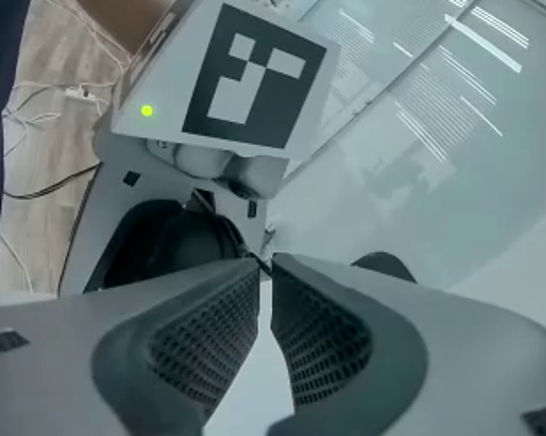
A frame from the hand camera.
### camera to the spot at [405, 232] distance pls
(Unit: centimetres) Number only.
142

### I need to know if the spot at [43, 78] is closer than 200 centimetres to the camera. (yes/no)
yes

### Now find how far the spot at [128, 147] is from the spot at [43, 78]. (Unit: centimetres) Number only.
182

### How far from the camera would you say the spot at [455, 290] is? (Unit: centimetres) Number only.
125

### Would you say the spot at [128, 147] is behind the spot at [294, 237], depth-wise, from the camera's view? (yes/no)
no

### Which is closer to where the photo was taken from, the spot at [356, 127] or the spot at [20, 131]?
spot at [20, 131]

